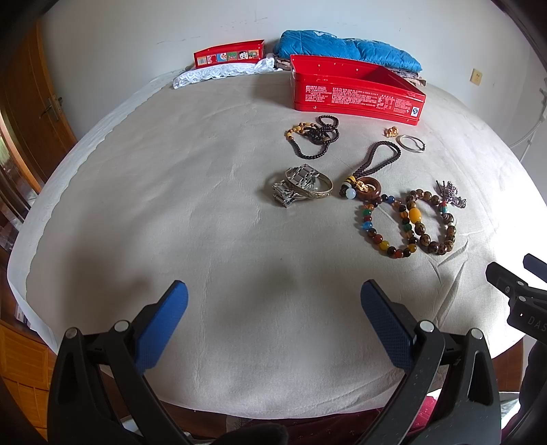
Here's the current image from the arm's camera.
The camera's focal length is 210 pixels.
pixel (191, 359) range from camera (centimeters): 12.0
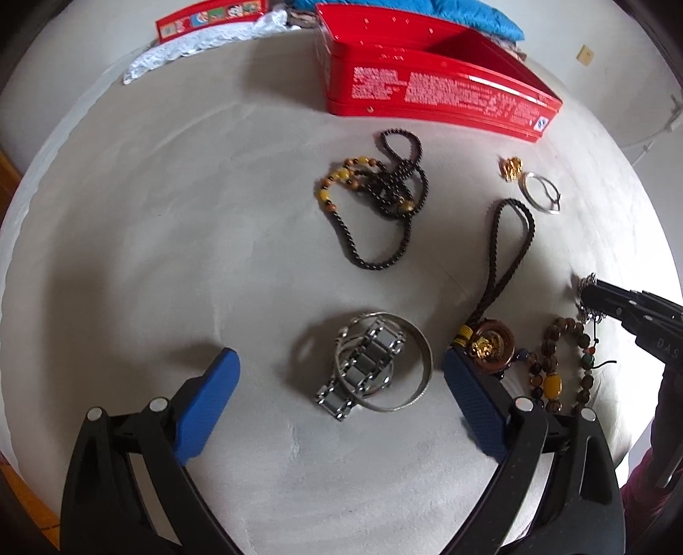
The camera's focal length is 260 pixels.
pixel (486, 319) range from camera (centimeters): 12.8
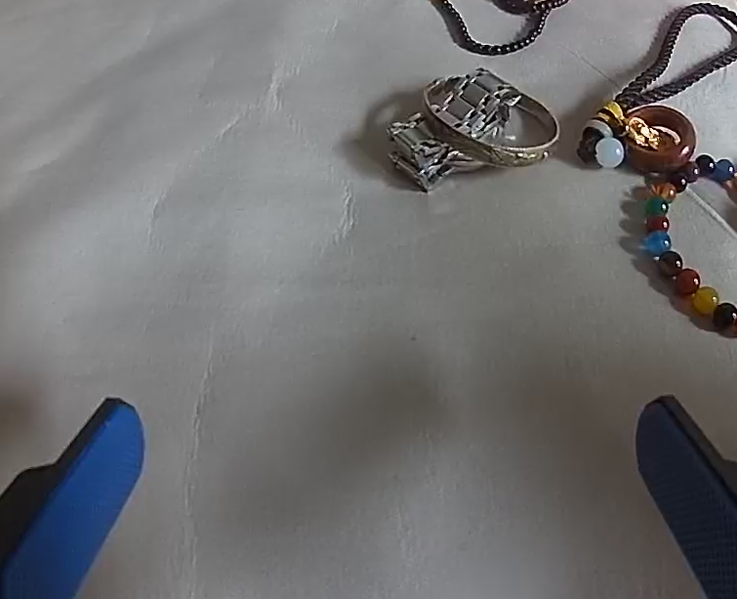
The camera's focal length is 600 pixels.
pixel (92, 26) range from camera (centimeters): 25.8
